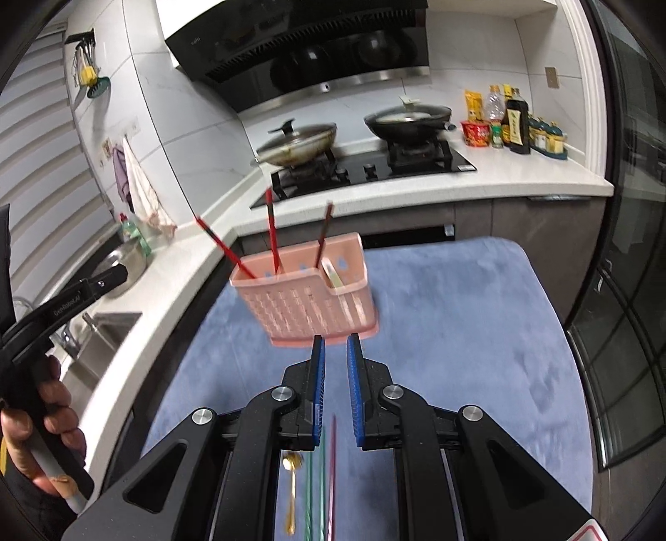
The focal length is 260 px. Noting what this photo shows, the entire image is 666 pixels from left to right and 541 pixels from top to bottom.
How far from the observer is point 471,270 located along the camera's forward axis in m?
0.43

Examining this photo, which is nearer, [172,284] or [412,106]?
[172,284]

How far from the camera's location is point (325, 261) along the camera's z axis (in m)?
0.37

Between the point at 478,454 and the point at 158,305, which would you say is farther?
the point at 158,305

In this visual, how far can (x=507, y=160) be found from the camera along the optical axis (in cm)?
67.7

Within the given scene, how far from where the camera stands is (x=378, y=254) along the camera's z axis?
54.3 centimetres

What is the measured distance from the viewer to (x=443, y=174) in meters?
0.67

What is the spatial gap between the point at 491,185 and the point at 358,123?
719 mm

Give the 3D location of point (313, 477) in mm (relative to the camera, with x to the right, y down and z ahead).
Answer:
(-26, 241, 247)

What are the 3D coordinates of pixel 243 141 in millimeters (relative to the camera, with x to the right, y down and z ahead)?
(-449, -681, 1080)

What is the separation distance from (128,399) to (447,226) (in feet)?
2.96

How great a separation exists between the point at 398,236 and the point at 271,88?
0.84 metres

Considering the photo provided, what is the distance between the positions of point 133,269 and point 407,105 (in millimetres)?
1076

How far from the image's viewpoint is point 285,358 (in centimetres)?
40.4

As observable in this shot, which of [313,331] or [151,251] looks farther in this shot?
[151,251]

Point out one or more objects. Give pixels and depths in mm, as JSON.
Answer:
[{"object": "gold spoon", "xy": [291, 487], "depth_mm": 240}, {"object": "pink basket", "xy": [308, 300], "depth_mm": 343}]

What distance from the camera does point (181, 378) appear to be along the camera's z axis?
0.42 meters

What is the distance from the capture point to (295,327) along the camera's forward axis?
38.6 cm
